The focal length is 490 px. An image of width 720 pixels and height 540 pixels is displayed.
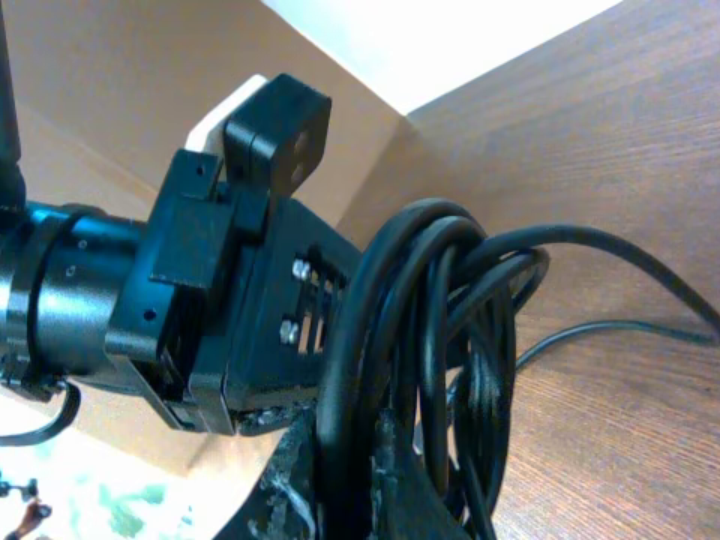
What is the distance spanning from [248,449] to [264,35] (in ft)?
2.345

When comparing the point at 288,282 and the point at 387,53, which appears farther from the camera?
the point at 387,53

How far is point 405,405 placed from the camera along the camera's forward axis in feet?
0.317

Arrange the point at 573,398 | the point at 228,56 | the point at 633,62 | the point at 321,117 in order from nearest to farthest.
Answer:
the point at 321,117 < the point at 573,398 < the point at 633,62 < the point at 228,56

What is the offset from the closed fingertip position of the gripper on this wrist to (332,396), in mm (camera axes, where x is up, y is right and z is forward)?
(13, -2, -12)

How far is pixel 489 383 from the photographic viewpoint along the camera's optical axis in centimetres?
13.2

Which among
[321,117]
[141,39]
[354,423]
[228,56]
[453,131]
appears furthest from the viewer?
[228,56]

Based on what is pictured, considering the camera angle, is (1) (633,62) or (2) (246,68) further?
(2) (246,68)

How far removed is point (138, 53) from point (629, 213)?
791 mm

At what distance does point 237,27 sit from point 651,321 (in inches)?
32.99

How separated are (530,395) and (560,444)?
0.045 meters

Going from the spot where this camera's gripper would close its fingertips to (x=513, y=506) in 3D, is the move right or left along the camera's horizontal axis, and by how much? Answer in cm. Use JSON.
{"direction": "right", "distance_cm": 9.7}

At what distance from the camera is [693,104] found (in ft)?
1.194

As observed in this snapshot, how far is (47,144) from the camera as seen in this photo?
0.759 metres

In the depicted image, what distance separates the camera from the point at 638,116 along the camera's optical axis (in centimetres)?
40.8

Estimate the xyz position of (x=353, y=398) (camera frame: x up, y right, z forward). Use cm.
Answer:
(-2.2, -0.1, 8.4)

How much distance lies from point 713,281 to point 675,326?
3.2 cm

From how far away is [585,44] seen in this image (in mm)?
549

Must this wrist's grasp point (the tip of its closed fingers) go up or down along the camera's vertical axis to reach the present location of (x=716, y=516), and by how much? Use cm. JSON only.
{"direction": "down", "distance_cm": 7.4}

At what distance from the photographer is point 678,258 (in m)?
0.303

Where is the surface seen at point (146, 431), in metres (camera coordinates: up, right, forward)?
(-0.274, -0.364, 0.816)

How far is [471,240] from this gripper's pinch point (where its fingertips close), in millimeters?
54

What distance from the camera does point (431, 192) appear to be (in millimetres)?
672

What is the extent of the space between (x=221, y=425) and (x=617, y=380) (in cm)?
23.8

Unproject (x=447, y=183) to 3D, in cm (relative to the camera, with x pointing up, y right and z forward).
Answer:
(11.4, 11.5, 64.6)

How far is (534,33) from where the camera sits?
64.4 centimetres

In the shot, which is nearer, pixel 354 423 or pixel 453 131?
pixel 354 423
